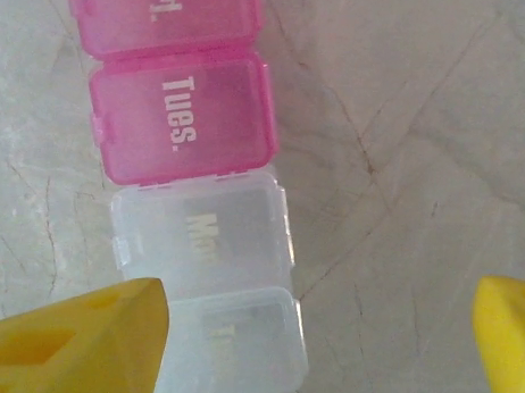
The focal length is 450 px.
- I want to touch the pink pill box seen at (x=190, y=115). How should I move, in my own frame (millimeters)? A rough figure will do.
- 29 millimeters to the left, 32 millimeters up, 24 millimeters forward
